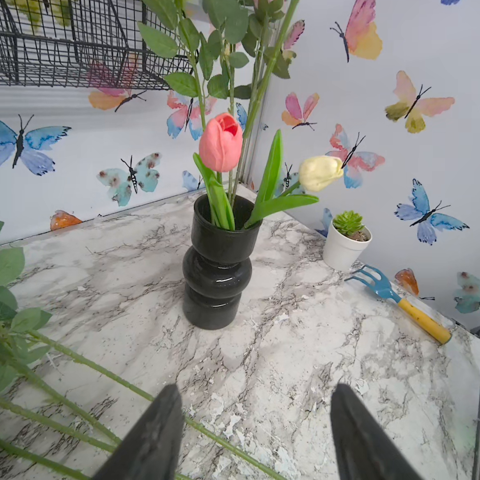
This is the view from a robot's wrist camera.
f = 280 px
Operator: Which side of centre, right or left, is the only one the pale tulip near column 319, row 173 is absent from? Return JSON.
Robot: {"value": "left"}
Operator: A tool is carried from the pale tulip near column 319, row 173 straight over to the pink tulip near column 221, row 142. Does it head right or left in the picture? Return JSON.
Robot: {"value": "left"}
